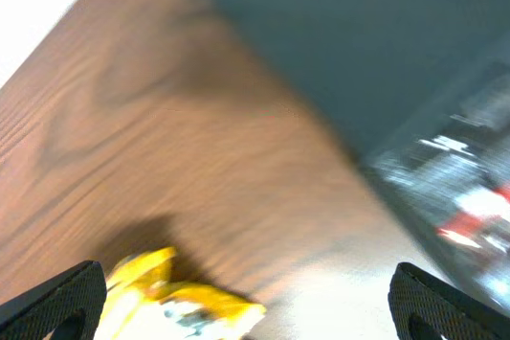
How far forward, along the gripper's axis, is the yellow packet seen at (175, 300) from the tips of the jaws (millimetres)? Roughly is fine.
approx. 104 mm

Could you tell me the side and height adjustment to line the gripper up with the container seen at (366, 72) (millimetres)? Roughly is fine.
right: 97 mm; up: 32 mm

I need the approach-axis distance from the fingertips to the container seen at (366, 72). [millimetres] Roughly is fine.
approx. 183 mm

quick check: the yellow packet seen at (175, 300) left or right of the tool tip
left

